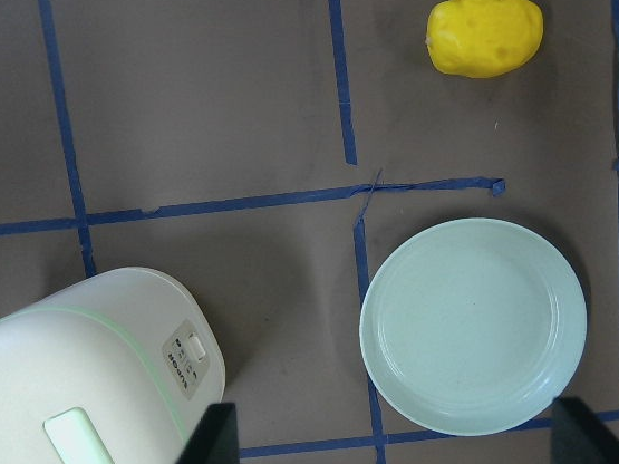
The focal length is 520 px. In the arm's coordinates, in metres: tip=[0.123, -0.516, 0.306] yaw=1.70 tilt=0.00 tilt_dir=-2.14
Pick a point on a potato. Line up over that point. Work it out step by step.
Potato: at (483, 31)
Going straight down, the gripper lands at: (368, 257)
Offset right in the picture ≈ 0.088 m
Offset up in the picture ≈ 0.179 m
Picture right, in the arm's axes = (cos(yaw), sin(yaw)) = (cos(1.70), sin(1.70)) = (-0.129, 0.992)
Picture up, in the arm's axes = (-sin(yaw), cos(yaw)) = (-0.992, -0.129)
Move = offset right × picture right + offset up × picture up = 0.088 × (-0.129, 0.992) + 0.179 × (-0.992, -0.129) = (-0.189, 0.064) m
Goal = tip + move = (0.123, -0.516) + (-0.189, 0.064) = (-0.066, -0.452) m
Distance to move = √((-0.189)² + 0.064²) = 0.200 m
Lined up to begin with (within 0.02 m)? 0.200 ≥ 0.02, so no
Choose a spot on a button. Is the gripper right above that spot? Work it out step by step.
Button: at (197, 346)
Going straight down, the gripper lands at: (368, 257)
Offset right in the picture ≈ -0.135 m
Offset up in the picture ≈ -0.056 m
Picture right, in the arm's axes = (cos(yaw), sin(yaw)) = (cos(1.70), sin(1.70)) = (-0.129, 0.992)
Picture up, in the arm's axes = (-sin(yaw), cos(yaw)) = (-0.992, -0.129)
Move = offset right × picture right + offset up × picture up = -0.135 × (-0.129, 0.992) + (-0.056) × (-0.992, -0.129) = (0.073, -0.127) m
Goal = tip + move = (0.123, -0.516) + (0.073, -0.127) = (0.196, -0.643) m
Distance to move = √(0.073² + (-0.127)²) = 0.146 m
Lined up (within 0.02 m)? 0.146 ≥ 0.02, so no
